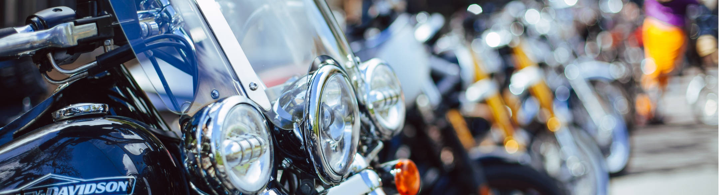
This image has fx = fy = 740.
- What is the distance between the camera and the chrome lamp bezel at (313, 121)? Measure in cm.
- Roughly 108.4 cm from the viewpoint.
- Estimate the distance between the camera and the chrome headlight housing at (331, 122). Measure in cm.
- The chrome headlight housing at (331, 122) sits about 114.6 cm away.
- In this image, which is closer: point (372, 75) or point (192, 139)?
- Looks like point (192, 139).
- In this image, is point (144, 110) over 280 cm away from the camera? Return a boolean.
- false
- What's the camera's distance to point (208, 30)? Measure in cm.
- 109.1 cm or so.
